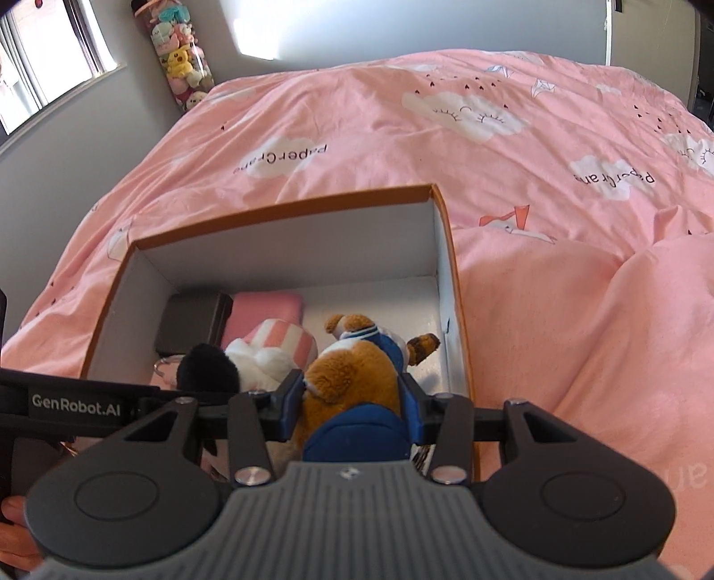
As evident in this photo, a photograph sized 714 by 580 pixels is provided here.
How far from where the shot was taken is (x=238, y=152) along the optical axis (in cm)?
55.3

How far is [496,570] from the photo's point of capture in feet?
0.108

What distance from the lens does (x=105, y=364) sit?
240 mm

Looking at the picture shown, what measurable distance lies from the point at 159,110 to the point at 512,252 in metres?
2.106

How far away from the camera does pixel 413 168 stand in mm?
412

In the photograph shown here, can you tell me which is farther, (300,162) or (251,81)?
(251,81)

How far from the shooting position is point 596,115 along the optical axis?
1.550ft

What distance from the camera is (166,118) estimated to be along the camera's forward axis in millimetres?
1597

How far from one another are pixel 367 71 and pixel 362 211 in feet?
1.687

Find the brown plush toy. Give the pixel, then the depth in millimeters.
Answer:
(353, 379), 127 millimeters

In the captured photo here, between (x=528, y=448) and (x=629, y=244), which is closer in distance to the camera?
(x=528, y=448)

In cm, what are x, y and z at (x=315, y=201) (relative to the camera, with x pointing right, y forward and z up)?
(-2.8, 25.1, 7.7)

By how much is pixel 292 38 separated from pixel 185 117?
1170 mm

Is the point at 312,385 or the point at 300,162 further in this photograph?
the point at 300,162

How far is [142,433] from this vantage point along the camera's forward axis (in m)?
0.066

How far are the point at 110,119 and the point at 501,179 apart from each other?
5.977ft

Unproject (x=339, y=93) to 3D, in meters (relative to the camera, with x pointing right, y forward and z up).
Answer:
(-0.023, 0.550, 0.397)

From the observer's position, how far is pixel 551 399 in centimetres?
19.2
